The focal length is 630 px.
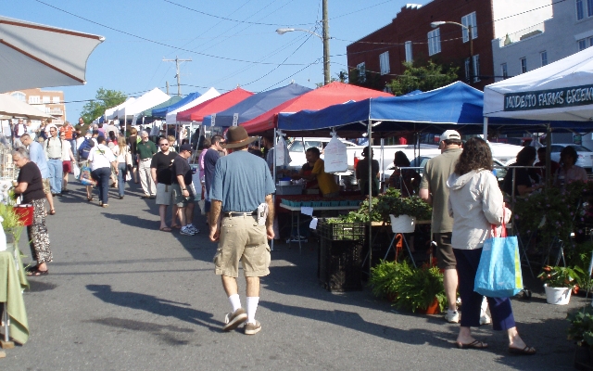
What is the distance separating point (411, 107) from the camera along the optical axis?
8.17 metres

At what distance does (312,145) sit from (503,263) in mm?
18213

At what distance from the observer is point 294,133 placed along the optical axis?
1377 centimetres

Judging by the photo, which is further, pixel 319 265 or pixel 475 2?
pixel 475 2

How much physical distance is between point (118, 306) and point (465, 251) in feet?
12.9

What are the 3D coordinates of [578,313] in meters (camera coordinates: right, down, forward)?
(2.21, 1.01, 4.97)

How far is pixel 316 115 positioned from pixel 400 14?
122ft

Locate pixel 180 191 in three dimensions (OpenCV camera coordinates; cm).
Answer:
(-230, 12, 1249)

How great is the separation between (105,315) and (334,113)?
4028 millimetres

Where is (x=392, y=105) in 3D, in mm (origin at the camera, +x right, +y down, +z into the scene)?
(1208, -1010, 7973)

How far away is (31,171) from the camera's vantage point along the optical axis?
8.39 m

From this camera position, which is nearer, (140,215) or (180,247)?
(180,247)

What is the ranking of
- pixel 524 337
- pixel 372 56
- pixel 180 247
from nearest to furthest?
pixel 524 337 → pixel 180 247 → pixel 372 56

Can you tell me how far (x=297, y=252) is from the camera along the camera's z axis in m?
10.4

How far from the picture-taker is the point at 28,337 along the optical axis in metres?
5.77

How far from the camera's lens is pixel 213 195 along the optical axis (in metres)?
5.92

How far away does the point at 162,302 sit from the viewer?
7.26 metres

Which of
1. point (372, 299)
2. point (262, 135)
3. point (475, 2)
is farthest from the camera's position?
point (475, 2)

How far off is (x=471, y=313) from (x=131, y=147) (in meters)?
18.0

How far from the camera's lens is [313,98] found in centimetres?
1159

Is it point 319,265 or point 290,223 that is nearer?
point 319,265

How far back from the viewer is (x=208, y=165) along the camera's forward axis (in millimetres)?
10930

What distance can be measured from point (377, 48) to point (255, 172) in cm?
4335
